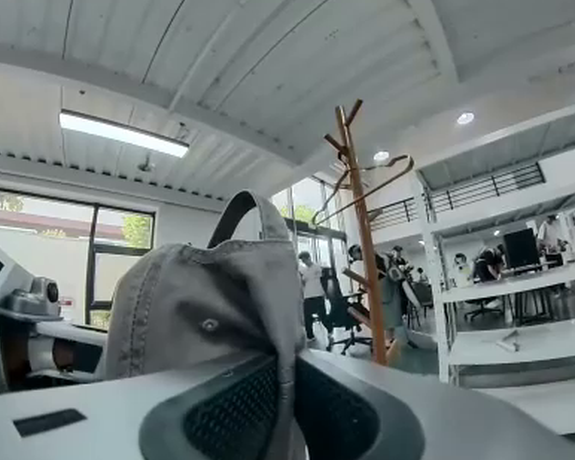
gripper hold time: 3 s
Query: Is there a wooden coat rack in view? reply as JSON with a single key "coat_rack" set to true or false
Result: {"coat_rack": true}
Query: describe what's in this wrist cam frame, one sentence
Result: A gripper holds a grey cap up close in a bright, high-ceilinged workspace, with a wooden coat rack, white shelves and several people in the background.
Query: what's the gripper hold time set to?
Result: 3 s
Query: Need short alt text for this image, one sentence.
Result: Grey cap held in a robot gripper inside a busy workshop.
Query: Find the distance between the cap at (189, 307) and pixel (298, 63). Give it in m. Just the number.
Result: 2.08
